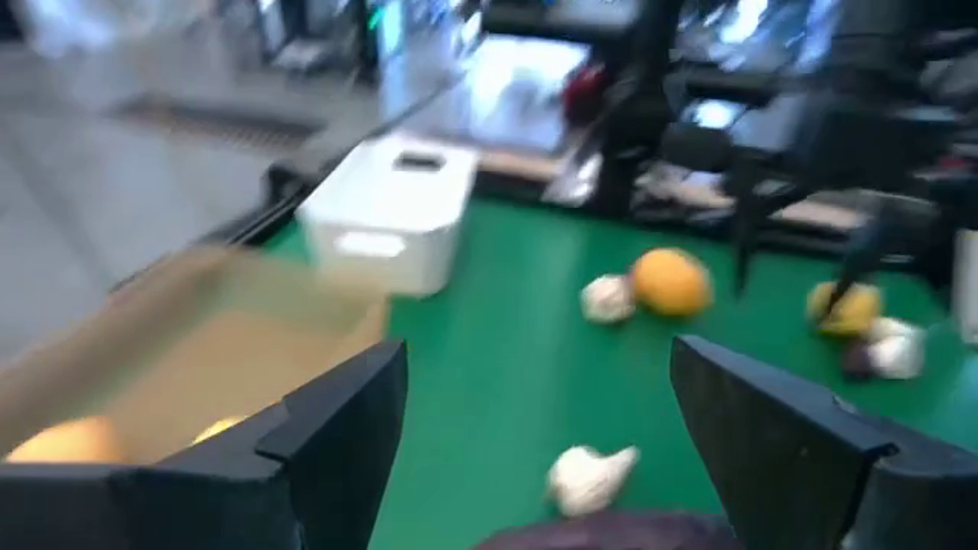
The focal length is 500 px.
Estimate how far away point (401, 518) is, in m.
0.303
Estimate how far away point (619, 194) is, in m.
0.619
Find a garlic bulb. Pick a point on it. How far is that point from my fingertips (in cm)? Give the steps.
Where the fingertips would meet: pixel (538, 367), depth ≈ 11.0 cm
Garlic bulb: pixel (589, 474), depth ≈ 29.7 cm
Forward = object depth - fingertip depth = 29.7 - 11.0 = 18.7 cm
Right of the fingertips ≈ 4.8 cm
Down from the fingertips ≈ 9.7 cm
Distance = √(forward² + right² + down²) = √(18.7² + 4.8² + 9.7²) = 21.6 cm
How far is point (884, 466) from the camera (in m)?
0.056
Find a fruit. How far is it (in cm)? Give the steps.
Location: (670, 275)
Opposite edges: (671, 249), (671, 315)
Size in the image = 315 - 249 = 66 px
Physical size ≈ 6.4 cm
Depth = focal length · physical size / size in the image = 500 · 6.4 / 66 = 48.5 cm
